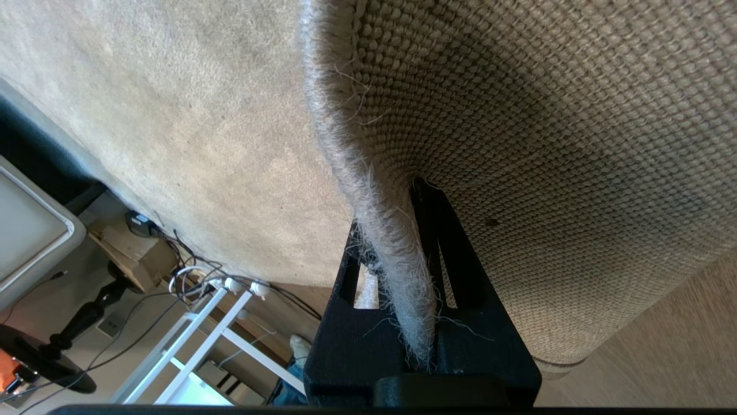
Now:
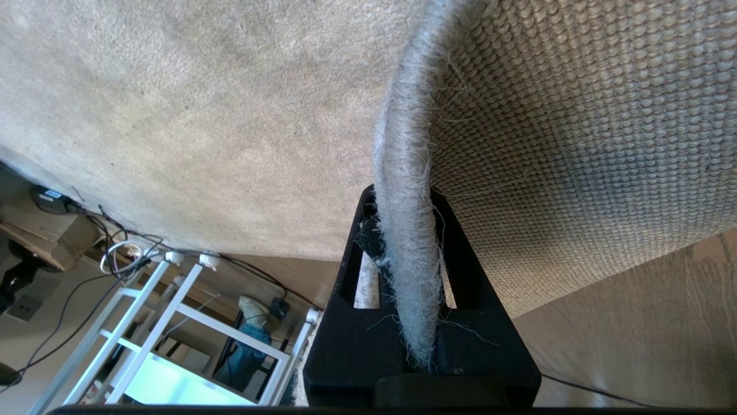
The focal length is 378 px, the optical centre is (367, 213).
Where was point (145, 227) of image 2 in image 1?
[209, 253]
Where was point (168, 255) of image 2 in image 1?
[227, 282]
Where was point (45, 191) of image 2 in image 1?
[136, 215]
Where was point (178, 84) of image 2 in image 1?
[213, 92]
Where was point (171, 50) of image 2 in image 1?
[204, 57]
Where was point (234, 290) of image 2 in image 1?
[288, 328]
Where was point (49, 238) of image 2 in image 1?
[133, 257]
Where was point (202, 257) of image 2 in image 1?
[253, 285]
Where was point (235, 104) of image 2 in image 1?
[258, 109]
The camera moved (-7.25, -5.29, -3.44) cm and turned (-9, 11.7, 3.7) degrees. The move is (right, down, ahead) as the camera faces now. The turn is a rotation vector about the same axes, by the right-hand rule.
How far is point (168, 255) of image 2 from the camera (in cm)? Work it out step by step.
In image 1: (227, 282)
Lens distortion: small
Corrected for the turn = (227, 282) rotated by (9, -11.7, -3.7) degrees = (138, 238)
Shift in x = 138 - 168 = -30 px
Pixels from centre = 138 - 367 = -229 px
Depth = (focal length · move right - pixels from centre · move ahead) / shift = (378 · (-7.25) - (-229) · (-3.44)) / (-30) = (-2740.5 - 787.76) / (-30) = -3528.26 / (-30) = 117.6 cm
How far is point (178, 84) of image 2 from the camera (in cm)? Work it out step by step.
In image 1: (213, 92)
Lens distortion: small
Corrected for the turn = (213, 92) rotated by (9, -11.7, -3.7) degrees = (86, 18)
Shift in x = 86 - 178 = -92 px
Pixels from centre = 86 - 367 = -281 px
Depth = (focal length · move right - pixels from centre · move ahead) / shift = (378 · (-7.25) - (-281) · (-3.44)) / (-92) = (-2740.5 - 966.64) / (-92) = -3707.14 / (-92) = 40.3 cm
